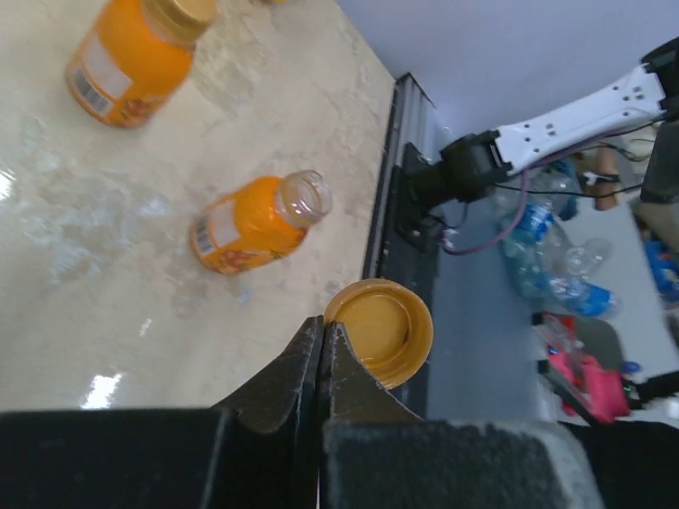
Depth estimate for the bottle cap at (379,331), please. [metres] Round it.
0.15 metres.

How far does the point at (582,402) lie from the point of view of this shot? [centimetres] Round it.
94 centimetres.

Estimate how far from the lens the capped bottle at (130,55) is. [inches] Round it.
11 inches.

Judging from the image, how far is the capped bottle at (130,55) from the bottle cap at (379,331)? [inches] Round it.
10 inches.

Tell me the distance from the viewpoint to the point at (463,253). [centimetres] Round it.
74 centimetres.

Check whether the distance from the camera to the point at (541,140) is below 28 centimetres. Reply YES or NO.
NO.

